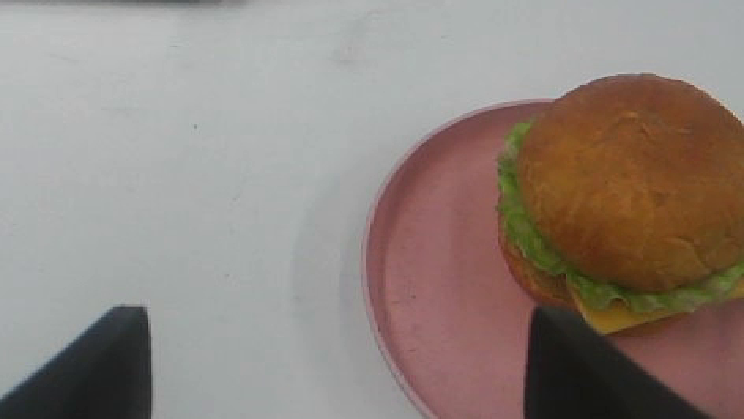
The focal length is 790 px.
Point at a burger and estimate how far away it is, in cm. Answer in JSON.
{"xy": [632, 202], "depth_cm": 30.3}
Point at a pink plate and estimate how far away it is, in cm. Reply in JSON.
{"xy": [446, 304], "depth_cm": 37.5}
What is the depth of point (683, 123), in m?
0.309
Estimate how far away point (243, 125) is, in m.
0.464
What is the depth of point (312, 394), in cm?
35.7
